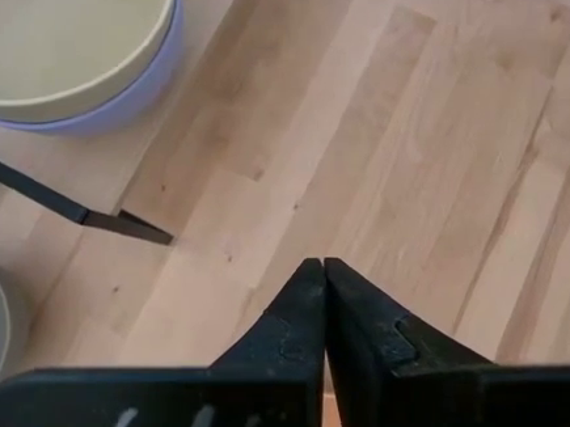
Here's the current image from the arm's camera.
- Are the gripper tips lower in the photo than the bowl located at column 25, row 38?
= yes
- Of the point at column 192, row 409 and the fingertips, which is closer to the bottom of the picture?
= the point at column 192, row 409
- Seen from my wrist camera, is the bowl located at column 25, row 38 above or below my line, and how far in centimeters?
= 6.2 up
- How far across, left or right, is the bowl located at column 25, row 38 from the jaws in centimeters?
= 16.9 left
